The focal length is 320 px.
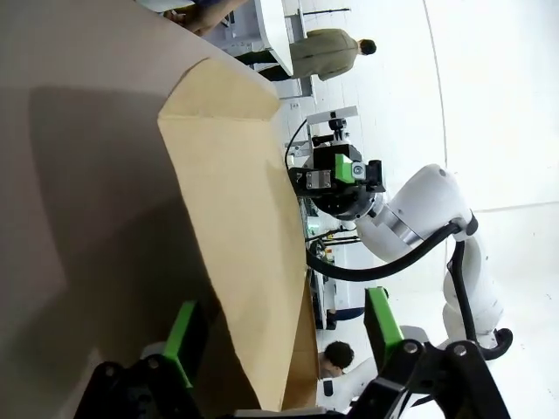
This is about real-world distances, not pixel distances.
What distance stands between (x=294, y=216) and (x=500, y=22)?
4.610m

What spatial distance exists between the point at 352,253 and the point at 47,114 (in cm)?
266.9

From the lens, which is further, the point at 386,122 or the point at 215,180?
the point at 386,122

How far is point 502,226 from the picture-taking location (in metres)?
3.663

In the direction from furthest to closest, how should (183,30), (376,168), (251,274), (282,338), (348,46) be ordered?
(348,46) > (376,168) > (183,30) > (282,338) > (251,274)

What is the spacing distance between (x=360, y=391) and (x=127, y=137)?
0.857 metres

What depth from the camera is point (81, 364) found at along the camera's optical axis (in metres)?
0.125

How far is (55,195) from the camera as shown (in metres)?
0.125

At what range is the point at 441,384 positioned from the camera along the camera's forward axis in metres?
0.091

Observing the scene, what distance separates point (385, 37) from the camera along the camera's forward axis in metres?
3.360

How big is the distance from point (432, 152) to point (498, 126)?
1033 mm

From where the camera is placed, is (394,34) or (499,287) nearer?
(394,34)

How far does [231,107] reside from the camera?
16.8 cm

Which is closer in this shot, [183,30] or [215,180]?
[215,180]

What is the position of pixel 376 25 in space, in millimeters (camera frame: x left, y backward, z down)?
(-1200, -3339, -2352)

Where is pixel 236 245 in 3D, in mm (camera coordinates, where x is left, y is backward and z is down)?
(20, -141, 14)

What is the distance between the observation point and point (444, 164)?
3669mm

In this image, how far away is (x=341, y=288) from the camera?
2.499 meters

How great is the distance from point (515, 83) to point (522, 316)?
307.0 centimetres

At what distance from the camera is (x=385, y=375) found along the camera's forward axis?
0.088m

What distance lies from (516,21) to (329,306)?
4.364 m

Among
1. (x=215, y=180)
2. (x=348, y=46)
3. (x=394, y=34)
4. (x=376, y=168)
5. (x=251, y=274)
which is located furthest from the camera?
(x=394, y=34)

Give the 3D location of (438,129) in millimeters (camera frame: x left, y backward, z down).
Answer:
(-2002, -3568, -1069)
